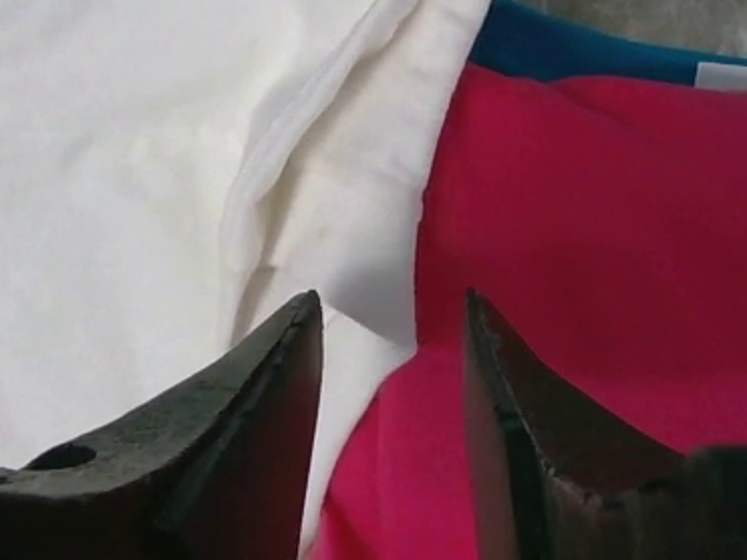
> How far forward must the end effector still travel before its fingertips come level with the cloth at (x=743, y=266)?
1.5 centimeters.
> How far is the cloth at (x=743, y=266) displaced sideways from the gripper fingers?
7.2 centimeters to the right.
